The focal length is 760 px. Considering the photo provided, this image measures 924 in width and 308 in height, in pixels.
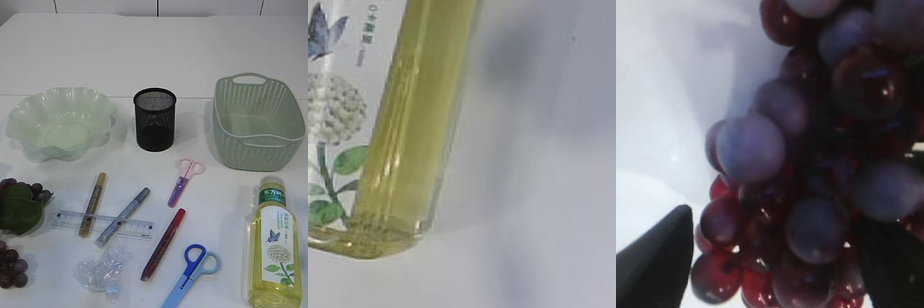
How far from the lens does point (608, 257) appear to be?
312mm

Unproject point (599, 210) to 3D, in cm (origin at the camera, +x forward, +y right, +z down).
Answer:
(31.3, 5.6, 2.3)

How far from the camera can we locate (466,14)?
12.16 inches

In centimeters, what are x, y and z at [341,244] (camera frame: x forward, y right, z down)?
(27.9, -4.1, 3.2)

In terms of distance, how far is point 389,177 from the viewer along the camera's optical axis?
0.926 ft

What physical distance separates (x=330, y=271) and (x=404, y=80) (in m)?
0.108

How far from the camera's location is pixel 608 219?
312 millimetres

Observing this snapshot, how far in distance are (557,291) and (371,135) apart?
10.5 cm

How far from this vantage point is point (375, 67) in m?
0.274

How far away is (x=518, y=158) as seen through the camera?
322mm

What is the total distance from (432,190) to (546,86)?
0.063m

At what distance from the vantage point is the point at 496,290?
0.326 metres

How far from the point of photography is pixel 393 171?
0.283 metres

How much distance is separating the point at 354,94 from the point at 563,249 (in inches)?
4.23

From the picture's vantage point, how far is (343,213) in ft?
0.907

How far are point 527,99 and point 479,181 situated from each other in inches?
1.60

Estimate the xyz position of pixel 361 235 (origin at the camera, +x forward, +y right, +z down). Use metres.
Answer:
(0.278, -0.034, 0.029)
